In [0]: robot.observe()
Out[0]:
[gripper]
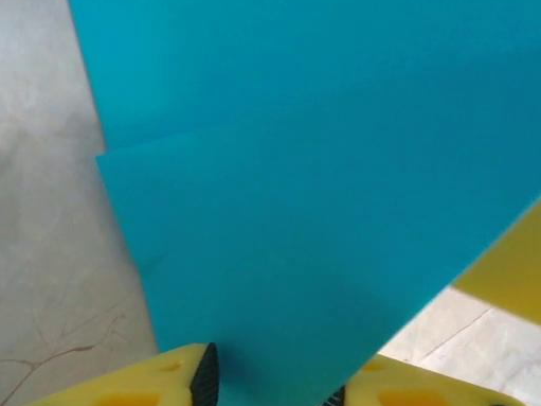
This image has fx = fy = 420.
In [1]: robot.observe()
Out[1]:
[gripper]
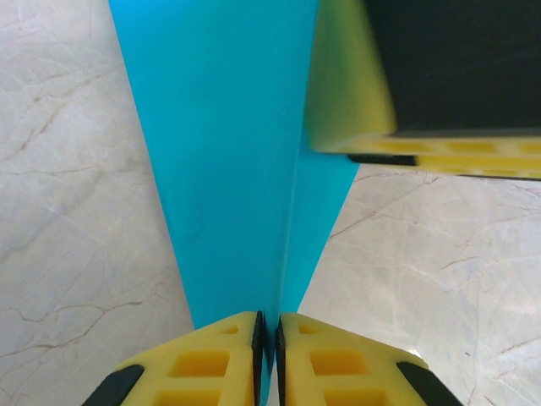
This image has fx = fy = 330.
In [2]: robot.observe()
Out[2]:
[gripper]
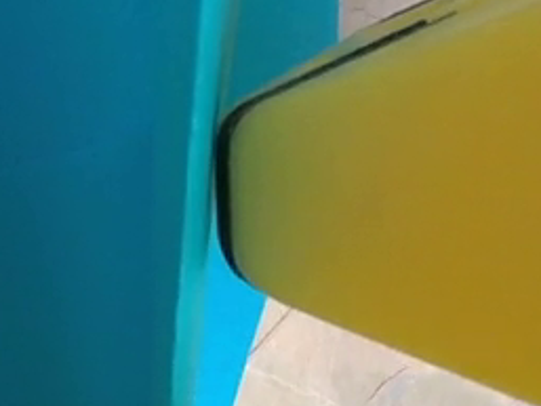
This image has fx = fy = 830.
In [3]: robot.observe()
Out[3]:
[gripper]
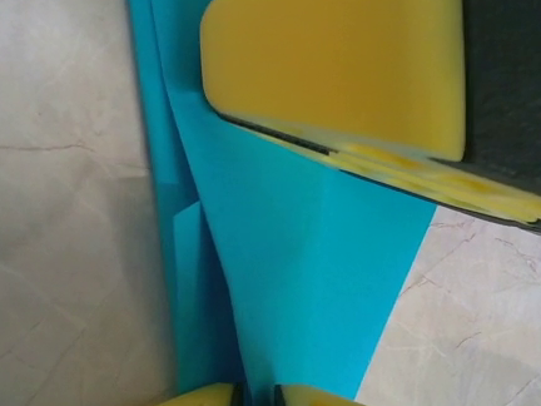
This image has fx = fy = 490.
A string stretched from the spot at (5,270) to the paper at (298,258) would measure 57 millimetres.
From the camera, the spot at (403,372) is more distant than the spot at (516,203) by 70 millimetres.
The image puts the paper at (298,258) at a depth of 104 millimetres.
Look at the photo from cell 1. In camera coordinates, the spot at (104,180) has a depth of 117 millimetres.
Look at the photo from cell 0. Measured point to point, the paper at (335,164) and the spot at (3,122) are 65 millimetres apart.
